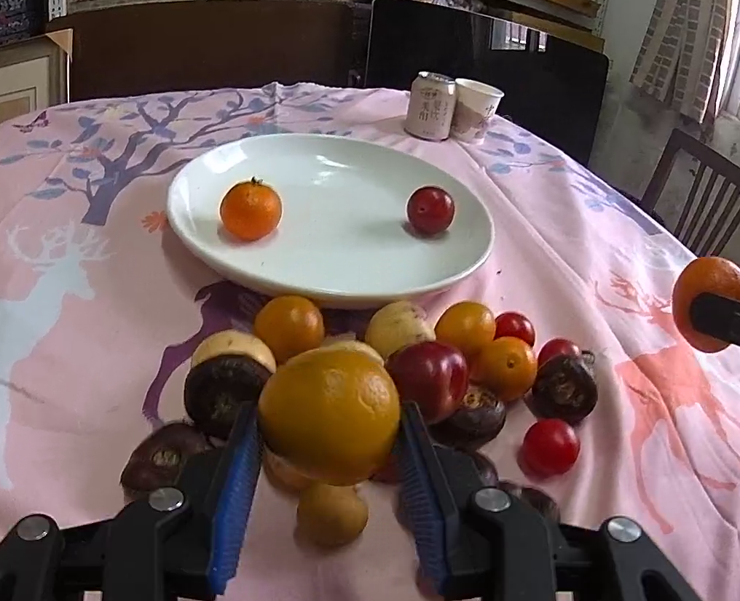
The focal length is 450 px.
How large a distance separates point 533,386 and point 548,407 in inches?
0.62

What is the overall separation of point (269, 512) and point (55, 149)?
51.1 centimetres

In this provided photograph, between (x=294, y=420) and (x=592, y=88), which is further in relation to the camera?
(x=592, y=88)

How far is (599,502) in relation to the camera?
19.4 centimetres

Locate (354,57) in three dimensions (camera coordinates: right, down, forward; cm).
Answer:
(-3.3, -73.6, 121.7)

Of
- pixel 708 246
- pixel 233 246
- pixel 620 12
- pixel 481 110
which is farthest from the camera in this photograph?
pixel 620 12

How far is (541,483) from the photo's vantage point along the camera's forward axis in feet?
0.677

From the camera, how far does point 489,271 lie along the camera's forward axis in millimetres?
357

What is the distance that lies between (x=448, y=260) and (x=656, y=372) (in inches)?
7.29

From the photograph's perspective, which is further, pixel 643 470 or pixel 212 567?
pixel 643 470

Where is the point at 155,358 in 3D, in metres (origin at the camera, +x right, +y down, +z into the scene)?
(-0.120, 0.033, 0.231)

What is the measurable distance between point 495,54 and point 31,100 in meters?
1.401

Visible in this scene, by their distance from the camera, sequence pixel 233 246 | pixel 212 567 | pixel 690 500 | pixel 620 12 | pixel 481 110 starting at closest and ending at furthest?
pixel 212 567
pixel 690 500
pixel 233 246
pixel 481 110
pixel 620 12

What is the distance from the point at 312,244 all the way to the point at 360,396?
9.43 inches

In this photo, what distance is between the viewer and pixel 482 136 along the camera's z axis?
0.622 m

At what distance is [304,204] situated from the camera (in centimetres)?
38.1

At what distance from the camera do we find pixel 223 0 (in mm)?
1001

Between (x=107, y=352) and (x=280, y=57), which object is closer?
(x=107, y=352)

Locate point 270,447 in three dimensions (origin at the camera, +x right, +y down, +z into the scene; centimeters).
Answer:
(-2.6, 3.9, 11.1)

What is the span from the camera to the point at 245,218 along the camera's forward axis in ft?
0.995

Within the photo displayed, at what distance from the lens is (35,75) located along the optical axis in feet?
2.775

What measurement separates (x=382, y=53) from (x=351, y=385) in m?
1.286

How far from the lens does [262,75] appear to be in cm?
115.6
